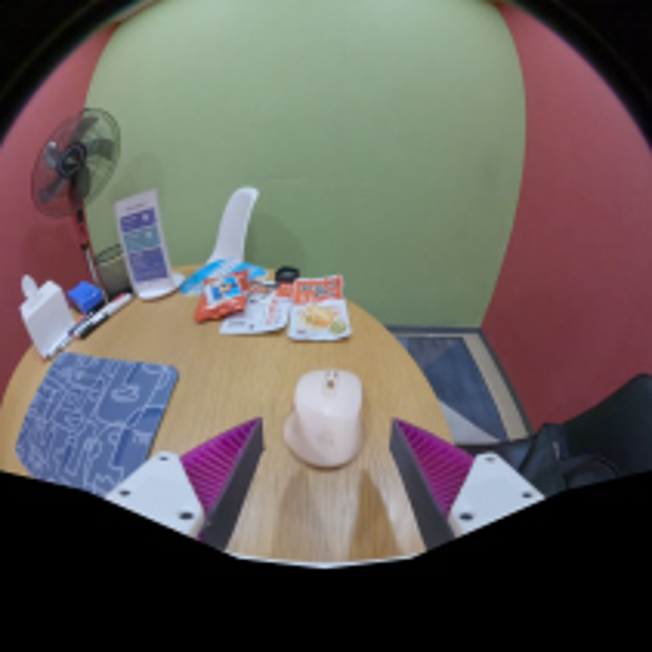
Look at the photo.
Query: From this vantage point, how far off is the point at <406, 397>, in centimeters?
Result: 28.8 centimeters
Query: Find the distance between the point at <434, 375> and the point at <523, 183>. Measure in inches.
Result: 43.8 inches
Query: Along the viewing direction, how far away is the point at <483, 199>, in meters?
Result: 1.026 meters
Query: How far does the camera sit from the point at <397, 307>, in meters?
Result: 1.416 meters
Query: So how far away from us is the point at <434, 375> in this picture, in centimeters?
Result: 127.1 centimeters
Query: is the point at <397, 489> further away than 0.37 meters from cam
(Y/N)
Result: N
